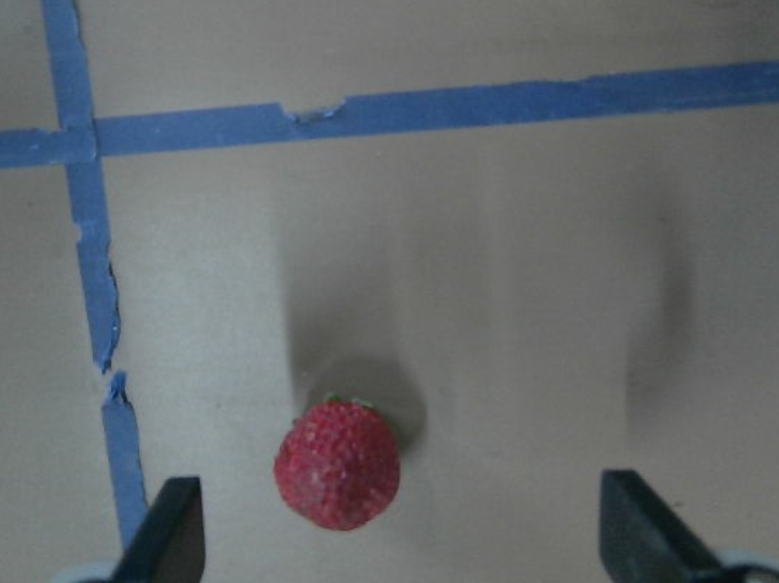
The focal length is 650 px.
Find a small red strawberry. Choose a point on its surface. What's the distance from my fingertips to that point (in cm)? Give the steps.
Where the fingertips would meet: at (397, 488), depth ≈ 16.0 cm
Small red strawberry: at (338, 458), depth ≈ 15.4 cm
Forward = object depth - fingertip depth = 15.4 - 16.0 = -0.6 cm
Right of the fingertips ≈ -1.4 cm
Down from the fingertips ≈ -1.0 cm
Distance = sqrt(forward^2 + right^2 + down^2) = sqrt((-0.6)^2 + (-1.4)^2 + (-1.0)^2) = 1.8 cm
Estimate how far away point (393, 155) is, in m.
0.165
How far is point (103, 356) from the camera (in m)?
0.181
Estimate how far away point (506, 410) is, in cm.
17.4
